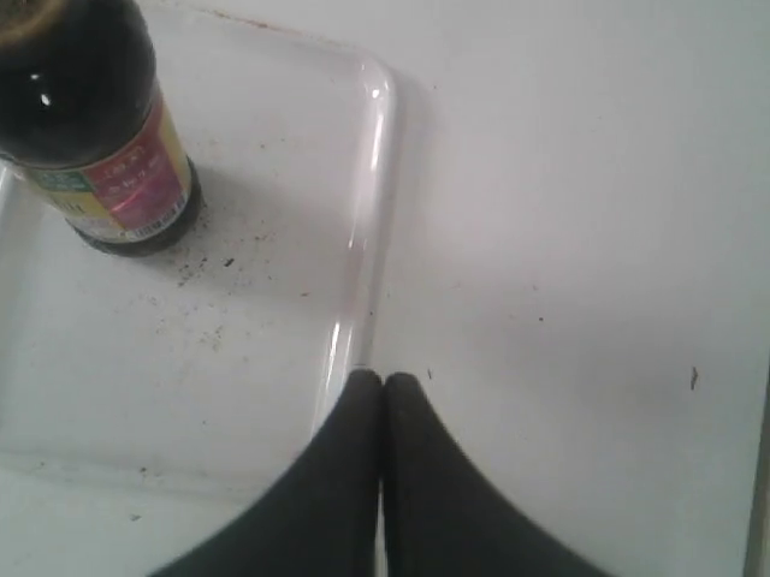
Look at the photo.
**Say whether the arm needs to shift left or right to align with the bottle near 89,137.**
Left.

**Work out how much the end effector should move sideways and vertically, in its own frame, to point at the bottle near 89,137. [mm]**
88 millimeters to the left, 44 millimeters up.

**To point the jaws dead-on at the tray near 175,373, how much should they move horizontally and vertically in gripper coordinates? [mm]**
107 millimeters to the left, 92 millimeters down.

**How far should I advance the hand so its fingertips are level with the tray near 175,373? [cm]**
Around 17.3 centimeters.

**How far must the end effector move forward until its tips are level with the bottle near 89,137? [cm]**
Around 8.3 centimeters.

